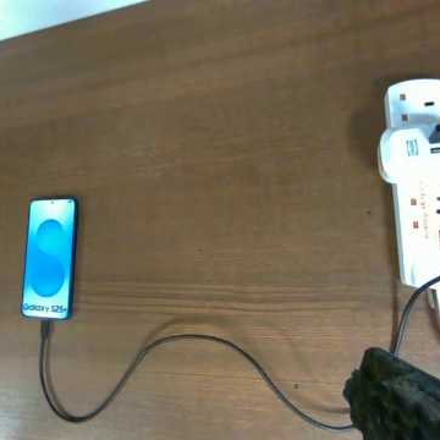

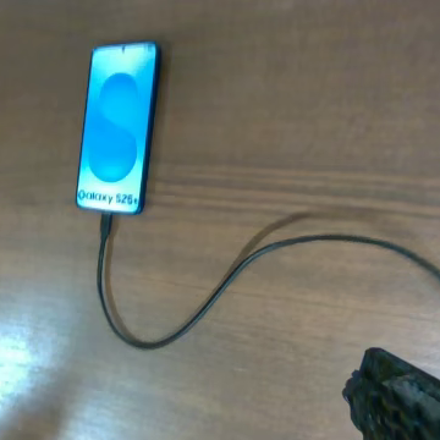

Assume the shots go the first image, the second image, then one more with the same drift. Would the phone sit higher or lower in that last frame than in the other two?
higher

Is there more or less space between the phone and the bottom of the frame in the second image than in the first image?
more

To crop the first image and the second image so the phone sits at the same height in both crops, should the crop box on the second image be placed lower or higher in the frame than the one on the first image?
higher

